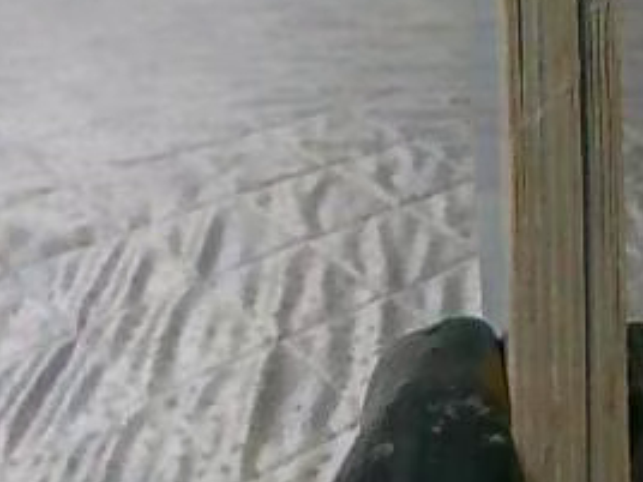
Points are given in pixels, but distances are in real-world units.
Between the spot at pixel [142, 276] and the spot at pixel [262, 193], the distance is 143 mm.
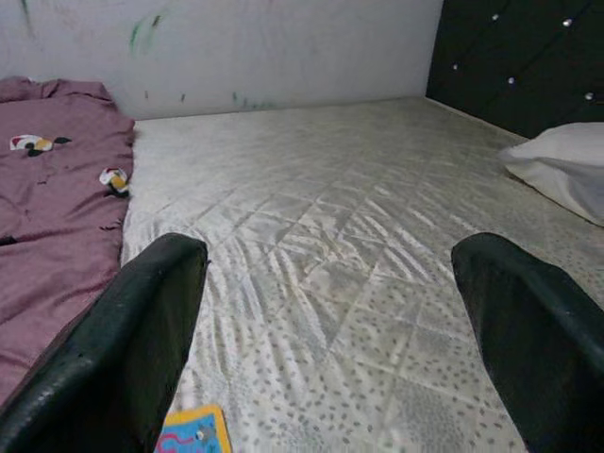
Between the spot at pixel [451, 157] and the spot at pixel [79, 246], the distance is 954 mm.
